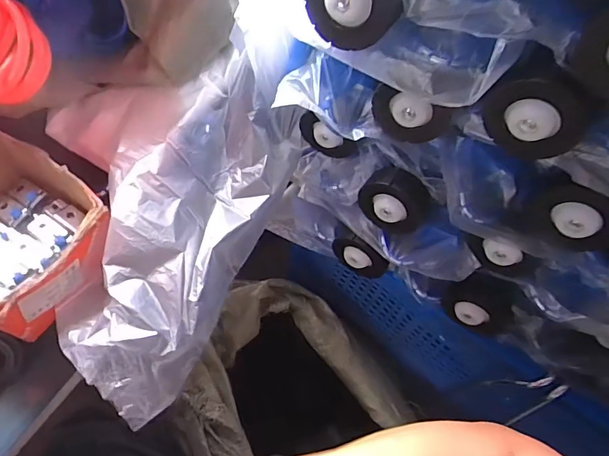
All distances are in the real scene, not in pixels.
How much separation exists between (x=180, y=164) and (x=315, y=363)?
1.339ft

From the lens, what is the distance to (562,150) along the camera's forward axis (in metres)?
0.34

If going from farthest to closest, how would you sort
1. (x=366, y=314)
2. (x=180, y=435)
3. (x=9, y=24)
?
(x=366, y=314) → (x=180, y=435) → (x=9, y=24)

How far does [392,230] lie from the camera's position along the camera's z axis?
0.47 m

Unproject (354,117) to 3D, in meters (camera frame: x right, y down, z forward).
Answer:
(0.047, -0.107, 0.422)

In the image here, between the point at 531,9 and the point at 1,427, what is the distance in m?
0.52

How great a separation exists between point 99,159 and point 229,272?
20.0 centimetres

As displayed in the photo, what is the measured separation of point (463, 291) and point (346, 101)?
23.1 centimetres

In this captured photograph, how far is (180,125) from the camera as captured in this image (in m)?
0.43

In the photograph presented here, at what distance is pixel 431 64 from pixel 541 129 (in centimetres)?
9.2

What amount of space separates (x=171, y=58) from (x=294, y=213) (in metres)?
0.23

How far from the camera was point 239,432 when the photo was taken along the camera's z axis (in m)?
0.56

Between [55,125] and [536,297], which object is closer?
[536,297]

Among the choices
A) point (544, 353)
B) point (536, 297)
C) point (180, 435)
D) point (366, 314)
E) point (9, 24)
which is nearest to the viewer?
point (9, 24)

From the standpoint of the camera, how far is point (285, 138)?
511mm

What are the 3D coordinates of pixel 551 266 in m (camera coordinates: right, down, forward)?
(0.236, 0.037, 0.430)

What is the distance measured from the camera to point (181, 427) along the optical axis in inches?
22.83

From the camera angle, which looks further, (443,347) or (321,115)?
(443,347)

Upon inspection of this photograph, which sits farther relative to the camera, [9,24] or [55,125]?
[55,125]

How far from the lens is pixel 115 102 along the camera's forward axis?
474mm

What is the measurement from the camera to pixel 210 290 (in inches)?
15.84

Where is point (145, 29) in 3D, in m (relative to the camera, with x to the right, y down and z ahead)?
(-0.166, -0.207, 0.447)

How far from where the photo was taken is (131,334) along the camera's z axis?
1.137 feet
